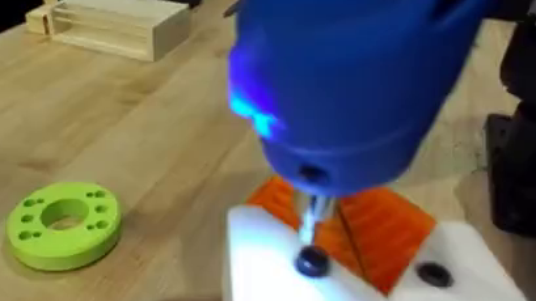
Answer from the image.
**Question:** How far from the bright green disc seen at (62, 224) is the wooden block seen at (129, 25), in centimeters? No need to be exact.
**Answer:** About 37 centimeters

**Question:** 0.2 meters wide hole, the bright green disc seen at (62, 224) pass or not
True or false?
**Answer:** True

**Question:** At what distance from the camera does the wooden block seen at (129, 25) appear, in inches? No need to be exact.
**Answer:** About 27 inches

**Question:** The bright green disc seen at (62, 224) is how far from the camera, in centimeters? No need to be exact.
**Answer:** About 40 centimeters

